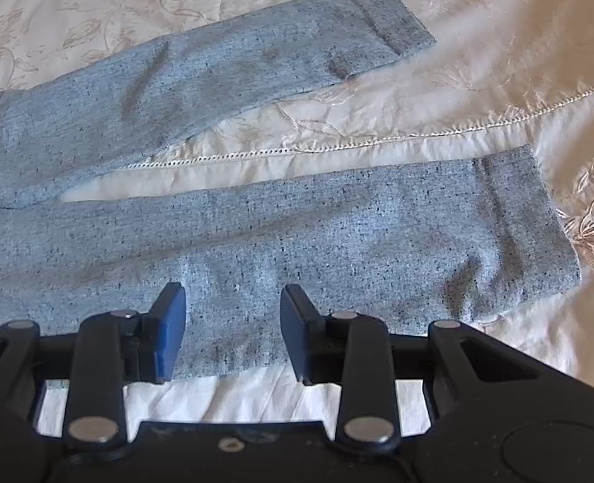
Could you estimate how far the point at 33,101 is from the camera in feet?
1.585

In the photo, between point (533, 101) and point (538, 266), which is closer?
point (538, 266)

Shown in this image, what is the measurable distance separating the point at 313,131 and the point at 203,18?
246mm

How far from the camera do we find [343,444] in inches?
2.36

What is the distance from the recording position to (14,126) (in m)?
0.480

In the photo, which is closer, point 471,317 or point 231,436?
point 231,436

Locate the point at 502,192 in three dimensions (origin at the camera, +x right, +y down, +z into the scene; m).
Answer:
(0.189, -0.040, 0.401)

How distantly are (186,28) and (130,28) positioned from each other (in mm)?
84

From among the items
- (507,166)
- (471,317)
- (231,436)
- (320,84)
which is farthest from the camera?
(320,84)

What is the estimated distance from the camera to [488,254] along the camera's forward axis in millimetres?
374

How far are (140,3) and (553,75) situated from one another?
1.794 ft

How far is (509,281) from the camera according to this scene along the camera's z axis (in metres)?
0.363

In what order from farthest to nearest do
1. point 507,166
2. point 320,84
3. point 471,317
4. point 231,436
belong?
point 320,84 > point 507,166 > point 471,317 > point 231,436

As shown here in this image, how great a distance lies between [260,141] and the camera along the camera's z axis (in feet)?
1.480

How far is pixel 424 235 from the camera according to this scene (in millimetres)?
392

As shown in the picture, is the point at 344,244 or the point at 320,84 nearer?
the point at 344,244

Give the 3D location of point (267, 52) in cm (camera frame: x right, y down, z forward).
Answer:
(-3.2, -21.9, 51.8)

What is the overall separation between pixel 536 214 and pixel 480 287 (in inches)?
3.51

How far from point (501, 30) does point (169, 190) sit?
0.432 metres

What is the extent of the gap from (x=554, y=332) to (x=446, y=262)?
0.113 meters

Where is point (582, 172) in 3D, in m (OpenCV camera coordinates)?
(0.271, -0.055, 0.382)

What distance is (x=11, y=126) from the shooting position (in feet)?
1.571

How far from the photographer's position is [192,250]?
385 mm
